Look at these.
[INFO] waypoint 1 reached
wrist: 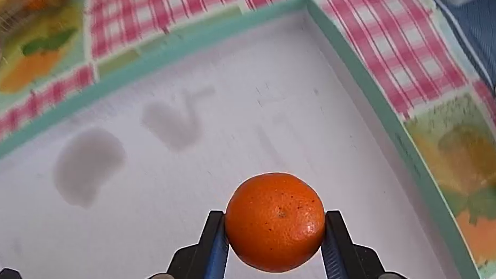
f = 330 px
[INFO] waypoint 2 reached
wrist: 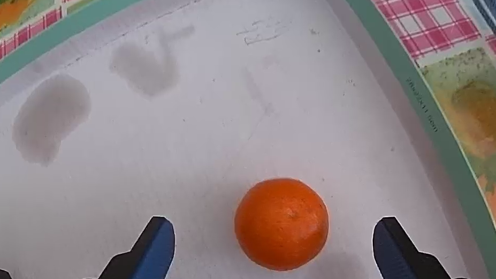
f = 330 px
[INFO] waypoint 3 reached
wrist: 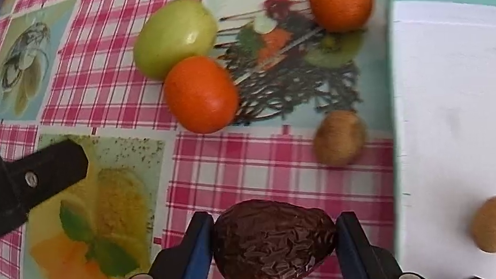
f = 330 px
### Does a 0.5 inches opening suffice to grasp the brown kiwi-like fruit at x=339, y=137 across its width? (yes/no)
no

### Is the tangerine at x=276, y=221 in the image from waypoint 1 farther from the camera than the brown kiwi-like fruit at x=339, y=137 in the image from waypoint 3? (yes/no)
no

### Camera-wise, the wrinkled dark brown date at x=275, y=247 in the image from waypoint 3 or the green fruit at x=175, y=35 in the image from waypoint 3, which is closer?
the wrinkled dark brown date

